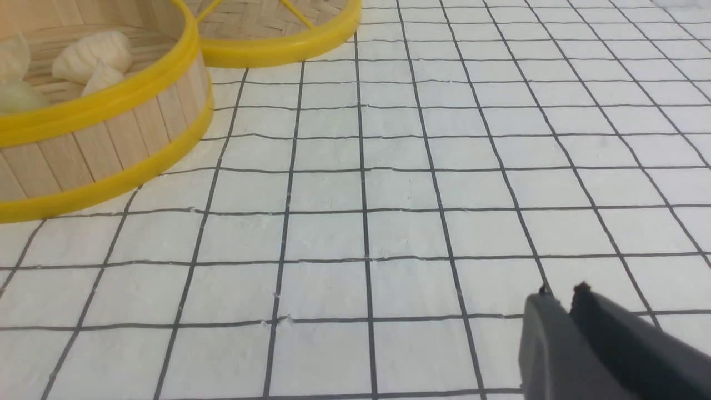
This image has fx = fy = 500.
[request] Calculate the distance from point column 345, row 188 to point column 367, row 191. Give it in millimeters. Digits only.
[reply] 14
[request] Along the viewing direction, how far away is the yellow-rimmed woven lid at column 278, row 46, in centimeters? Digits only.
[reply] 43.3
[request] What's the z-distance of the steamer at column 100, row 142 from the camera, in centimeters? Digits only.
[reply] 29.3
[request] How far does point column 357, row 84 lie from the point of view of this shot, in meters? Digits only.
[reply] 0.414
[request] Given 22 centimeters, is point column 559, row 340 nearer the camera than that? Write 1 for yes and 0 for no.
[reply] 1
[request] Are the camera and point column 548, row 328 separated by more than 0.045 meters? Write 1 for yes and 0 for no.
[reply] 1
